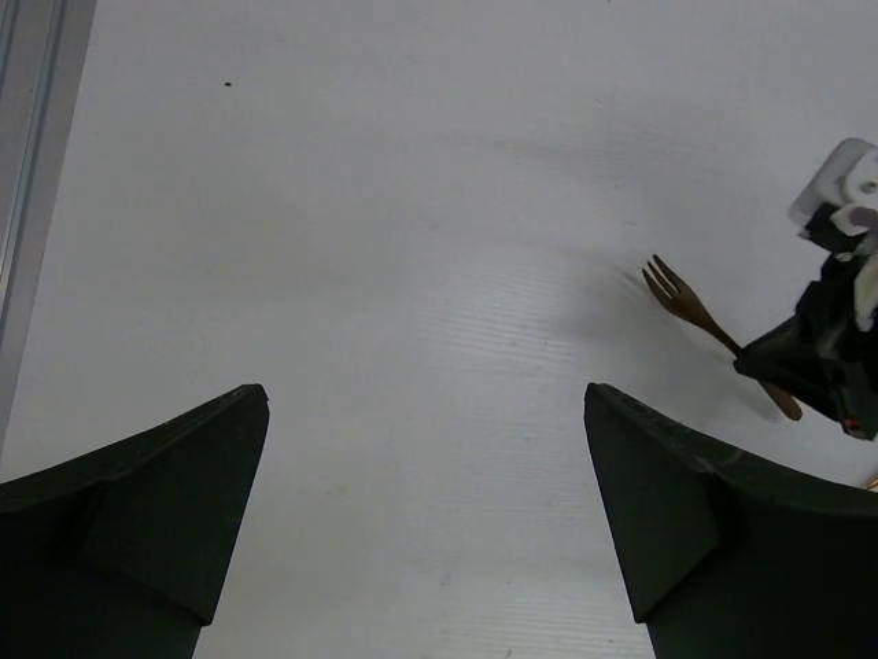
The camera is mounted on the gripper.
sideways move to the fork at pixel column 668, row 288 (metres; use signs: + is left)	-0.176
the fork at pixel column 668, row 288 forward separation from fingertips along the gripper's axis (metres)	0.198
